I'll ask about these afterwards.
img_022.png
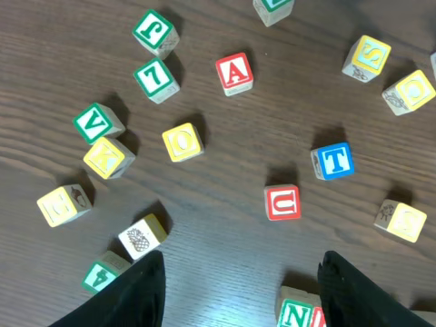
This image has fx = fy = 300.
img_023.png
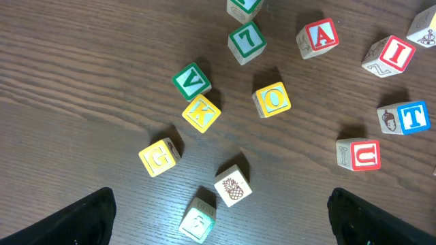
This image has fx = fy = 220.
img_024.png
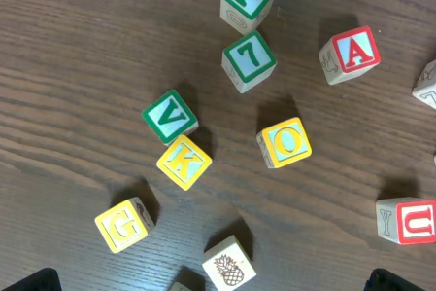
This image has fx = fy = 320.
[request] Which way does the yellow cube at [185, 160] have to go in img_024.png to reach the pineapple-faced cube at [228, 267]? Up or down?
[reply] Down
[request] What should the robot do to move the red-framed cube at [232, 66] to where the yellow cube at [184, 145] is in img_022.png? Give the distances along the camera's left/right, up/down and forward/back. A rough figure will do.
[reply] Left: 5 centimetres, then down: 7 centimetres, then forward: 0 centimetres
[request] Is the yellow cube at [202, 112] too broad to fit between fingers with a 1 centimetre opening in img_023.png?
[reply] Yes
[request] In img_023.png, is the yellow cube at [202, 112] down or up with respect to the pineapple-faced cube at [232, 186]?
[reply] Up
